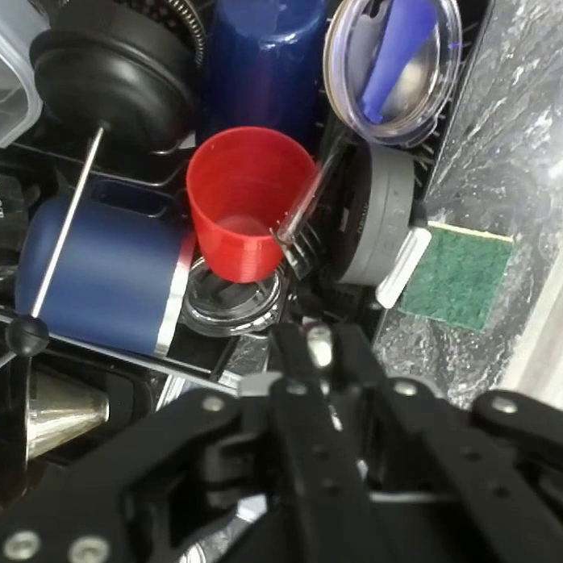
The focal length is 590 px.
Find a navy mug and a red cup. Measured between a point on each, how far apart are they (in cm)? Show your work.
Navy mug: pixel (112, 305), depth: about 37.0 cm
Red cup: pixel (252, 166), depth: about 38.7 cm
Offset across the image: about 12.6 cm
Depth offset = 38.7 - 37.0 = 1.7 cm
Total distance = sqrt(offset across the image^2 + depth offset^2) = sqrt(12.6^2 + 1.7^2) = 12.7 cm
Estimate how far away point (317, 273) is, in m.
0.361
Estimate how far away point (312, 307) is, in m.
0.388
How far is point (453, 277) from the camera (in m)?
0.495
